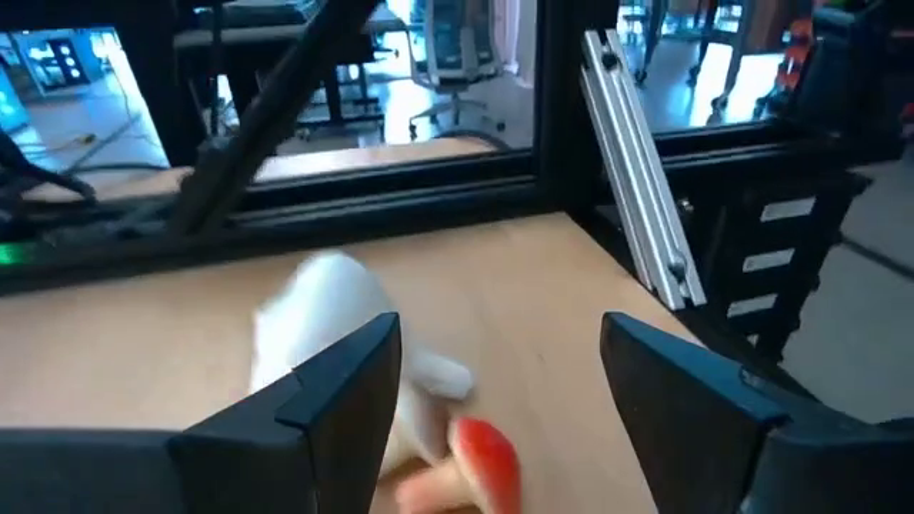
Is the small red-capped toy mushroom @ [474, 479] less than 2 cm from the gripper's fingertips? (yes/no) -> no
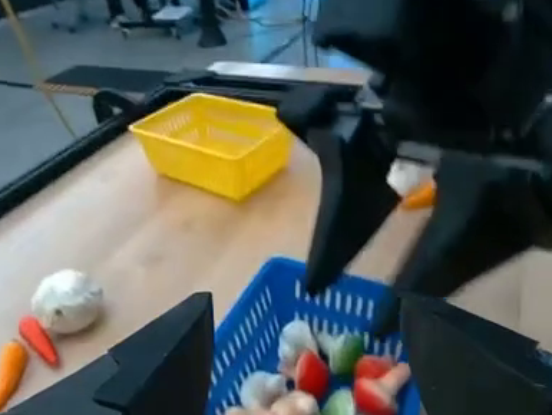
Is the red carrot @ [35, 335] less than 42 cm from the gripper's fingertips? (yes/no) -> yes
